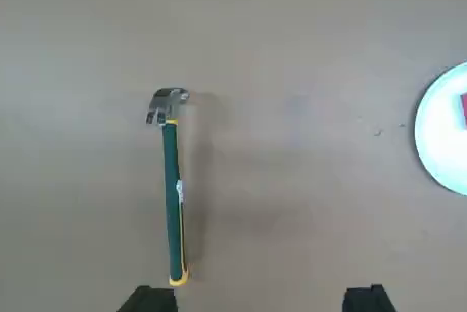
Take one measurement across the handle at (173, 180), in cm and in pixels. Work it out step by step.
Real span ≈ 24.1 cm
Opposite edges: (170, 120), (179, 285)
Span in the image = √((179 - 170)² + (285 - 120)²) = 165 px
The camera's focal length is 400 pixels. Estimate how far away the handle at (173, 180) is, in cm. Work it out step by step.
Distance from the camera = focal length · real span / span in the image = 400 · 24.1 / 165 = 58.4 cm
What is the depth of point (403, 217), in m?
0.57
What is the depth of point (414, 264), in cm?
57.1
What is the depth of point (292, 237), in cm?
57.8
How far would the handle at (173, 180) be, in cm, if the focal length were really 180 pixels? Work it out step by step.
Distance from the camera = focal length · real span / span in the image = 180 · 24.1 / 165 = 26.3 cm
